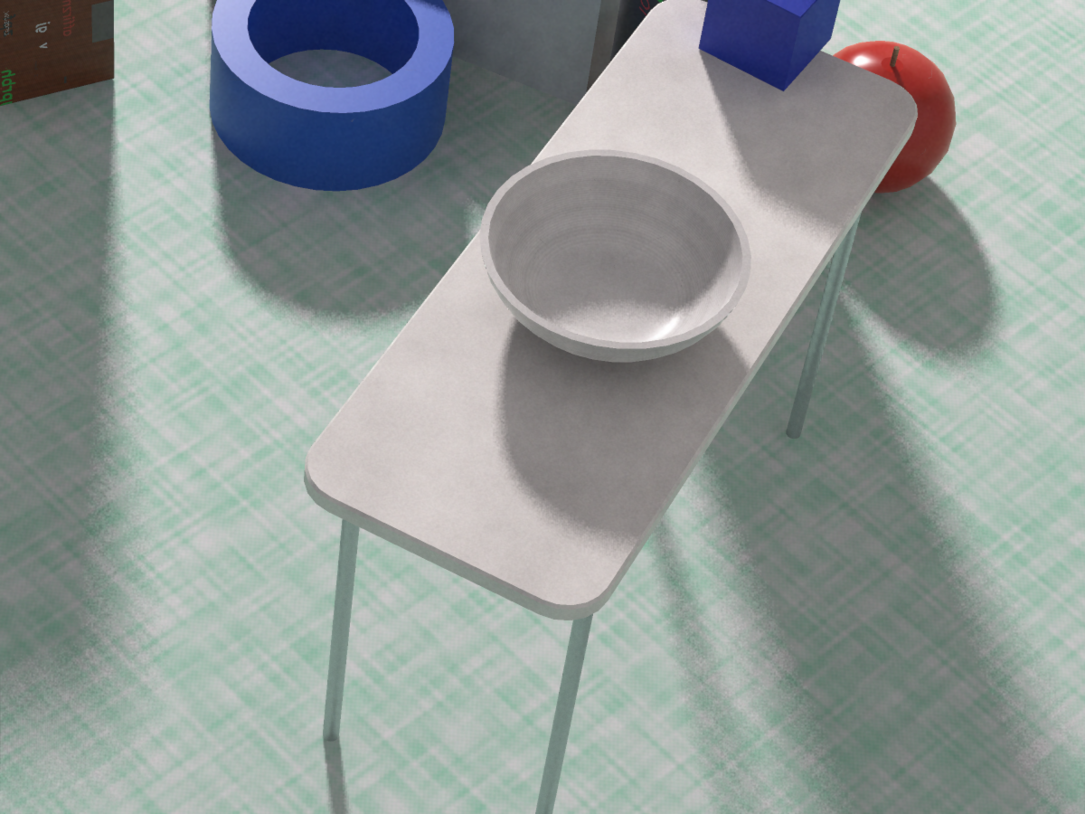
**Estimate depth: the bowl at pixel (614,254). Use inches. Digits only.**
40.8

**Identify whichever of the spot at pixel (526,270) and the spot at pixel (215,122) lies farther from the camera.**
spot at pixel (215,122)

**distance from camera to the spot at pixel (770,491) in inches? Digits only.**
47.7

